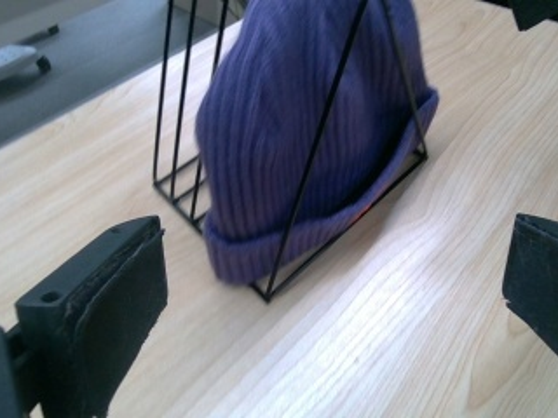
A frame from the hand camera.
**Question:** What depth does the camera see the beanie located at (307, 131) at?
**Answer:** 21.1 centimetres

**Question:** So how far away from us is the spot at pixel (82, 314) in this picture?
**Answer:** 6.4 centimetres

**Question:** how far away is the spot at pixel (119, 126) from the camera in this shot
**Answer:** 40.7 centimetres

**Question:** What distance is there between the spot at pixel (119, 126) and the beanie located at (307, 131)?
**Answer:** 27.3 centimetres

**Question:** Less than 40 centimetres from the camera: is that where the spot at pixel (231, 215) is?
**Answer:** yes

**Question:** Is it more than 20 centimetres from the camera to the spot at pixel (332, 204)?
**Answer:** yes

